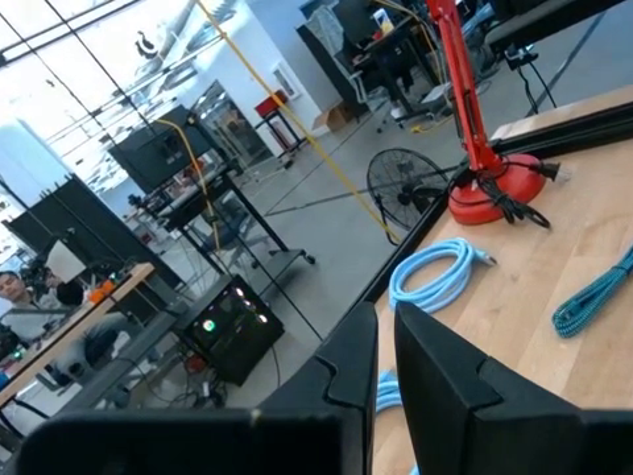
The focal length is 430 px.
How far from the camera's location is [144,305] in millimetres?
3026

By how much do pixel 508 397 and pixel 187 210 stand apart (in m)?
3.134

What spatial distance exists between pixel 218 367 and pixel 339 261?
3.906 ft

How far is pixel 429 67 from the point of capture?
528.7 centimetres

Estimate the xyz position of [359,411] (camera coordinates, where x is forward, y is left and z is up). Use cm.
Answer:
(5.9, -0.6, -2.4)

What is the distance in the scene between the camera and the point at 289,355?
2.739 m

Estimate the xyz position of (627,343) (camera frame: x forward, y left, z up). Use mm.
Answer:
(334, -256, -88)

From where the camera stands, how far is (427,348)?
0.077 metres

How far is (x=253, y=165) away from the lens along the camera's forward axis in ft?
18.510

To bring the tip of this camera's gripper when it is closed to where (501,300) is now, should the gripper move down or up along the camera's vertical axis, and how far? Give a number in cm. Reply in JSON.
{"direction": "down", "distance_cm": 5.0}

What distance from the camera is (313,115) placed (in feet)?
20.180

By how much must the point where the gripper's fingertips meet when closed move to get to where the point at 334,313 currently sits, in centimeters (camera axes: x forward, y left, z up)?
(267.0, -10.3, -47.4)

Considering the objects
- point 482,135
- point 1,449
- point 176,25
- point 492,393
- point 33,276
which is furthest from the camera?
point 176,25

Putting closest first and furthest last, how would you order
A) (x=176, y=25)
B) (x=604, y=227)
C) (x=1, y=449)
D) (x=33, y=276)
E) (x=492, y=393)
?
(x=492, y=393), (x=604, y=227), (x=1, y=449), (x=33, y=276), (x=176, y=25)

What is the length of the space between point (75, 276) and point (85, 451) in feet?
11.286

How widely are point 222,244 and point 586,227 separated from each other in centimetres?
326.8

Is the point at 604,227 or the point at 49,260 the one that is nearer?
the point at 604,227

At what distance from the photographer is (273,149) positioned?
5.792m

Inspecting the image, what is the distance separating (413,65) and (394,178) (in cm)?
315.7

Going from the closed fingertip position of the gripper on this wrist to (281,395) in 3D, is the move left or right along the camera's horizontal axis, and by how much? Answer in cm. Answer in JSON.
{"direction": "left", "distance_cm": 2.2}

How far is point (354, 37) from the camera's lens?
16.720 ft

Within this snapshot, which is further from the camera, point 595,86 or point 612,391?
point 595,86

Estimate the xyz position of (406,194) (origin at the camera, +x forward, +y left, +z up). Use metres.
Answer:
(2.659, -0.570, 0.269)

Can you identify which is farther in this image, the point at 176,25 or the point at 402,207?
the point at 176,25

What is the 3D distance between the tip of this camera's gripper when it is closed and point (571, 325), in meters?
0.347

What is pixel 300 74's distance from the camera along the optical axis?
5942 millimetres

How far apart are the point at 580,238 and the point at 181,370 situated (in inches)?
125.95
